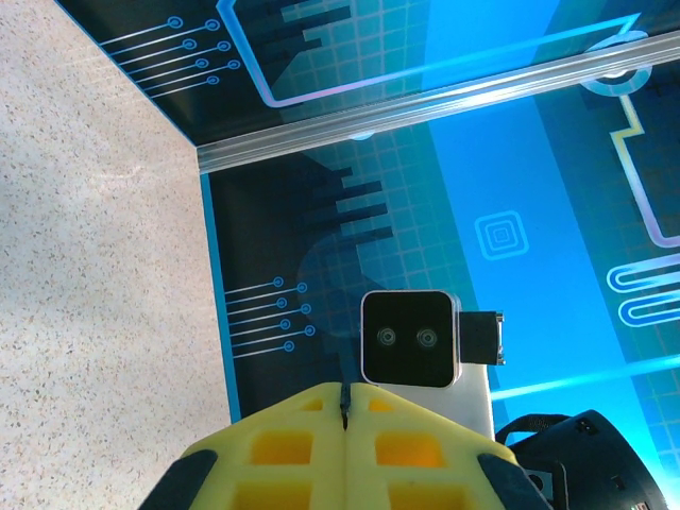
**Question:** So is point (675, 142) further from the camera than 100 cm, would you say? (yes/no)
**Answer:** no

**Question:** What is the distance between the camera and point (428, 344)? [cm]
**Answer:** about 17.5 cm

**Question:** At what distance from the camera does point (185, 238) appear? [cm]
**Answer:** about 58.9 cm

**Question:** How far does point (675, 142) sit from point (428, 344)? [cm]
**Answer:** about 75.6 cm

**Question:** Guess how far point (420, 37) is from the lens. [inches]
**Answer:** about 23.7 in

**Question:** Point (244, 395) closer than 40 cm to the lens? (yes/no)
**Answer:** no

